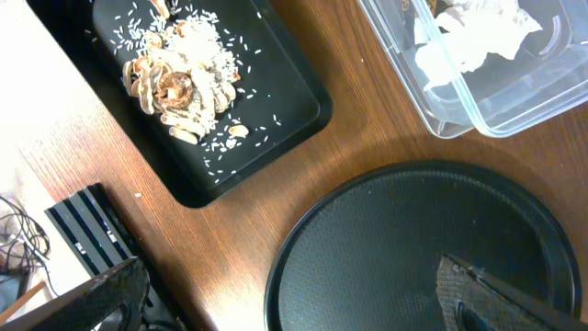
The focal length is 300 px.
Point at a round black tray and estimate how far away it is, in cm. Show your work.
Position in the image: (417, 211)
Opposite edges: (282, 247), (569, 244)
Size in the image = √((569 - 282)² + (247 - 244)²) = 287 px
Physical size ≈ 32.5 cm
Depth = focal length × physical size / size in the image = 300 × 32.5 / 287 = 34.0 cm
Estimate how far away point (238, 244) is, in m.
0.355
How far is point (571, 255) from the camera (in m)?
0.337
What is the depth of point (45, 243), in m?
1.163
